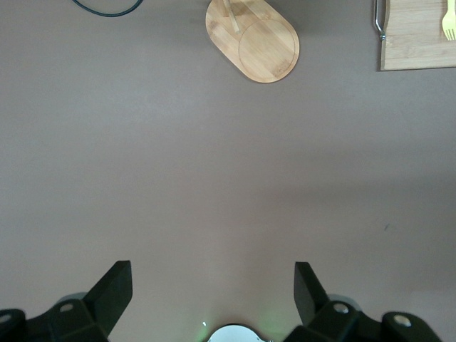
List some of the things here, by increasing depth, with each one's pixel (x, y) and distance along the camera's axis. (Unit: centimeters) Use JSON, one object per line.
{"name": "wooden tray", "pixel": [415, 39], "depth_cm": 56.2}
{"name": "oval wooden board", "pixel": [266, 48], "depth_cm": 58.1}

